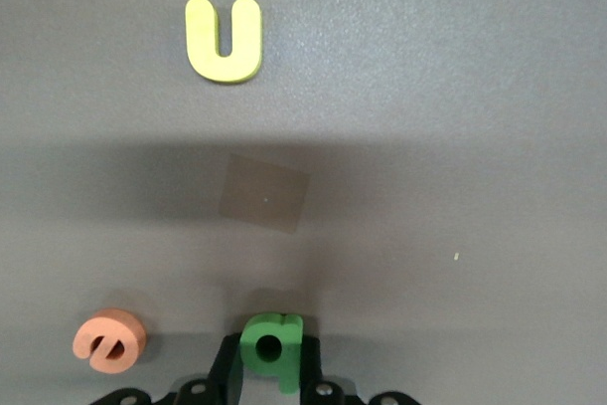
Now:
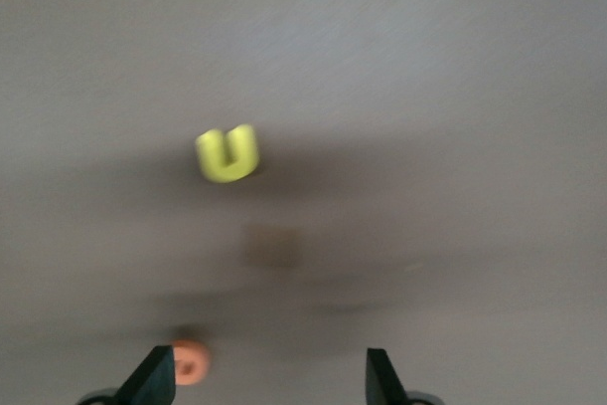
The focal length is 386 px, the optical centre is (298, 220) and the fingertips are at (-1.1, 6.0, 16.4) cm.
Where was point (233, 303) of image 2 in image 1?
[194, 267]
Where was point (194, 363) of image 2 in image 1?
[120, 344]
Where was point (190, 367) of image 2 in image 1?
[114, 349]
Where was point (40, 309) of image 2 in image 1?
out of view
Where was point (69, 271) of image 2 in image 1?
out of view
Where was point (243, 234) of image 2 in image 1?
[230, 167]
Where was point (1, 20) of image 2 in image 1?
out of view
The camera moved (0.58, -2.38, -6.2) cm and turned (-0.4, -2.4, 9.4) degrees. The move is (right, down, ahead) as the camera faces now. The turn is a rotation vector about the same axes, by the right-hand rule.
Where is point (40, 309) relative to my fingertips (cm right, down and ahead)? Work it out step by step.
Match in image 1: out of view, so can't triangulate
Depth ≈ 21.4 cm
Right of the camera ≈ -14.5 cm
Down from the camera ≈ 5.0 cm
From the fingertips = (right, down, depth) − fingertips = (-14.5, 5.0, 21.4) − (-1.1, 6.0, 16.4) = (-13.4, -1.0, 5.0) cm
Between the fingers? no
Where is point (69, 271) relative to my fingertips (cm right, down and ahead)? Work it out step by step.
Match in image 1: out of view, so can't triangulate
Depth ≈ 20.7 cm
Right of the camera ≈ -12.5 cm
Down from the camera ≈ 2.7 cm
From the fingertips = (right, down, depth) − fingertips = (-12.5, 2.7, 20.7) − (-1.1, 6.0, 16.4) = (-11.4, -3.3, 4.3) cm
Between the fingers? no
